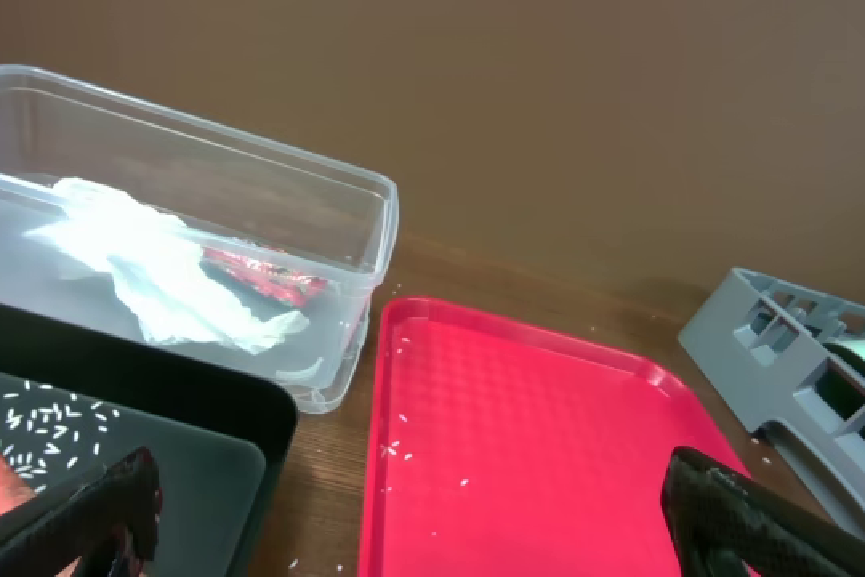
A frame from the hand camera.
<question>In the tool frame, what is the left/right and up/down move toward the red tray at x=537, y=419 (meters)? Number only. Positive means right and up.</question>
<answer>(0.093, -0.190)</answer>
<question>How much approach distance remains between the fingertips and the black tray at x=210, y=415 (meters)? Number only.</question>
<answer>0.160</answer>
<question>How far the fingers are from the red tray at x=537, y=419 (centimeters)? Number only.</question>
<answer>32.2</answer>
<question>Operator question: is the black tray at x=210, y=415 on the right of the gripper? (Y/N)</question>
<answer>N</answer>
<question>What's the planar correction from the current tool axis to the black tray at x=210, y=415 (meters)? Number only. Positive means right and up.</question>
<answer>(-0.115, -0.120)</answer>
